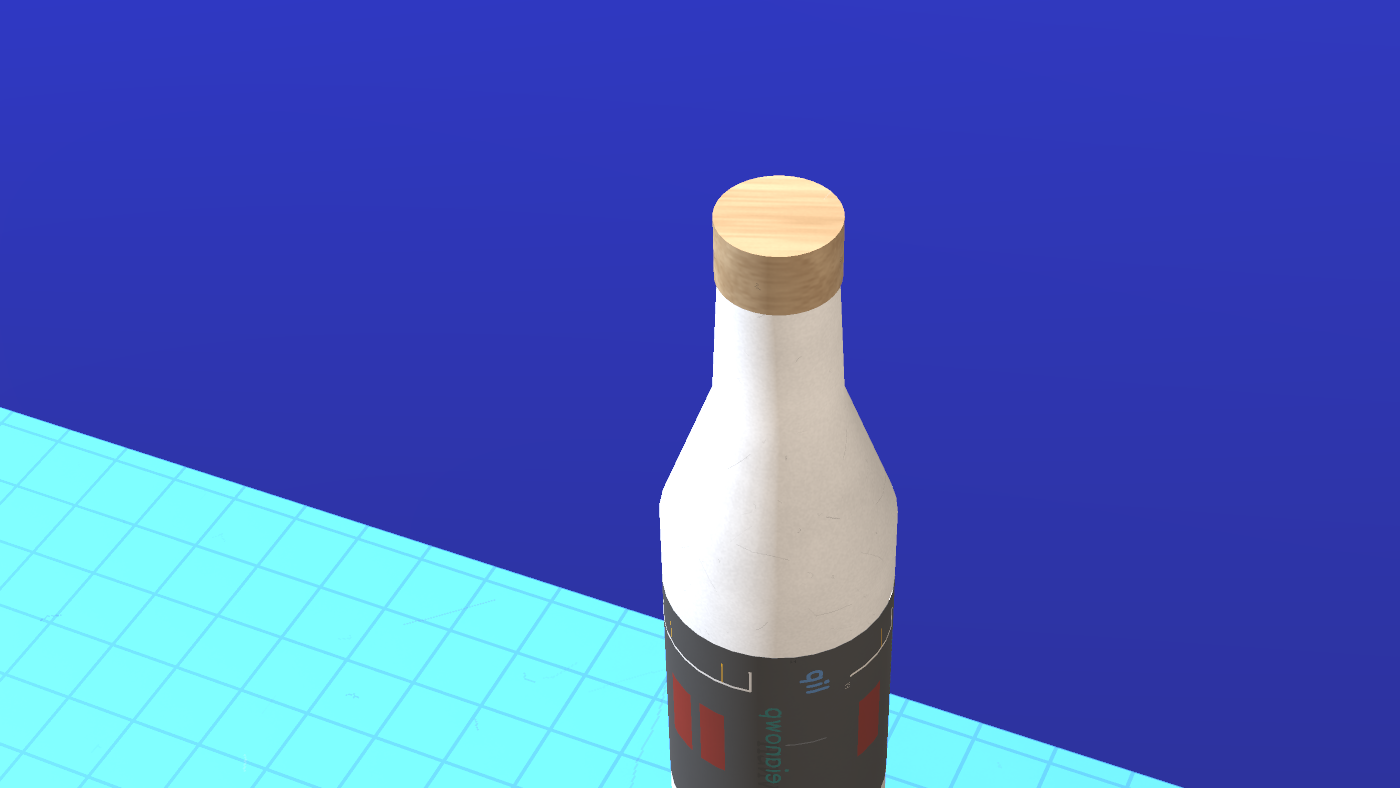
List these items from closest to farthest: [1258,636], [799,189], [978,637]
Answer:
[799,189] < [1258,636] < [978,637]

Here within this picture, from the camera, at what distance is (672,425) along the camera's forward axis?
1.247 metres

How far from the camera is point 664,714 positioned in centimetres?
75.2

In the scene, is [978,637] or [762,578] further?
[978,637]

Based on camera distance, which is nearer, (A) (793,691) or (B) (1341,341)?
(A) (793,691)

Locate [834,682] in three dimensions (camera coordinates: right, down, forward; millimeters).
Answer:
(34, 73, 625)

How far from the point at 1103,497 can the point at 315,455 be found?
0.469 m

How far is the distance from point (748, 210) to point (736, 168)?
22.12 inches

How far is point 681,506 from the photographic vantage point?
60.7cm

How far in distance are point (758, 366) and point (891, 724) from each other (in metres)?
0.211

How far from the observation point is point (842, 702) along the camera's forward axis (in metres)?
0.633

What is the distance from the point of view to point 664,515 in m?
0.616

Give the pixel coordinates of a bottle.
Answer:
(778, 522)

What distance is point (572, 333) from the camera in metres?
1.235

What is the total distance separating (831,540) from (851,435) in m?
0.026

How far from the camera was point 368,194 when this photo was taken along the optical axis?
1.234m

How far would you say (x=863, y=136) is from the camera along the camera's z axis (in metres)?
1.076

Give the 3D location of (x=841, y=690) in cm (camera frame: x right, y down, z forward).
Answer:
(3.6, 7.6, 62.9)
